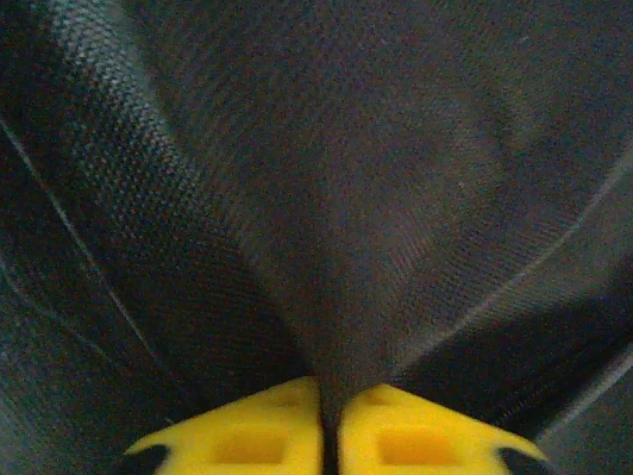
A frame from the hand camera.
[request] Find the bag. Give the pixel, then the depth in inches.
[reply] [338, 176], 3.1 inches
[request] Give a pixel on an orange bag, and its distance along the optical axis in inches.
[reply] orange bag not visible
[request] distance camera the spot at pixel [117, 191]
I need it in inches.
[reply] 3.0
